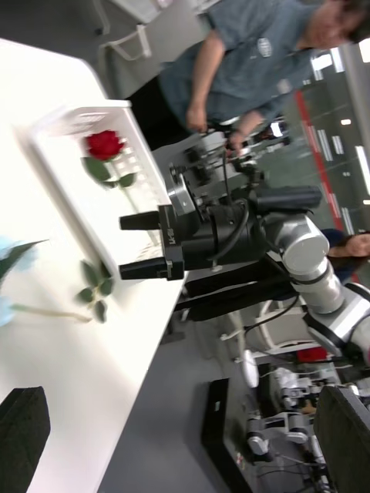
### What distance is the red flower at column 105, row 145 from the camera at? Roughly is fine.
~27in

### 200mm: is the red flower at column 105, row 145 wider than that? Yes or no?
No

